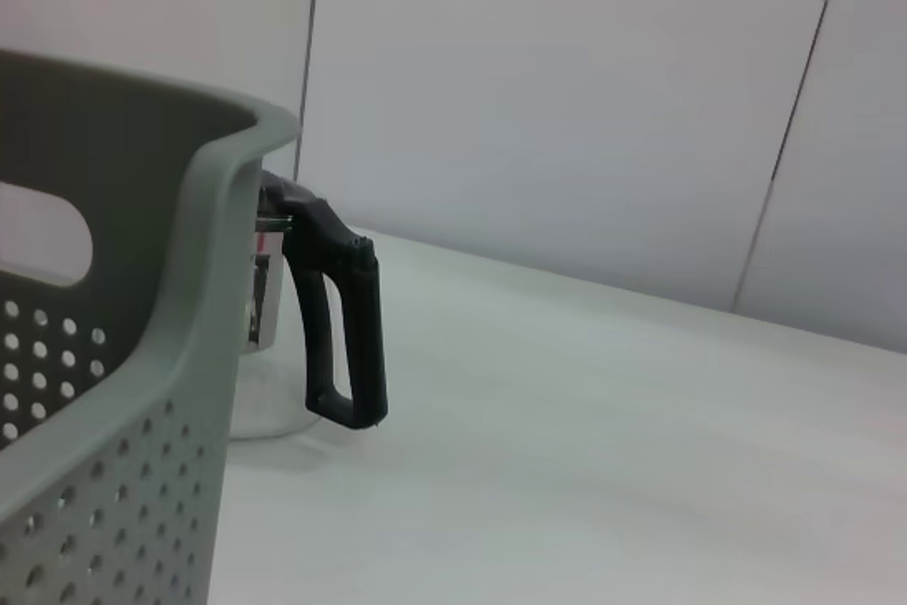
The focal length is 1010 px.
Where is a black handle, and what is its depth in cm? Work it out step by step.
Location: (322, 249)
Edges: (314, 196), (362, 428)
Size in pixels = sqrt((362 - 314)^2 + (428 - 196)^2) = 237 px
Physical size: about 10.9 cm
Depth = focal length * physical size / size in pixels = 1010 * 10.9 / 237 = 46.5 cm
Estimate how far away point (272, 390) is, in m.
0.54
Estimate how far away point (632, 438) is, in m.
0.56
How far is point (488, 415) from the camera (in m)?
0.56
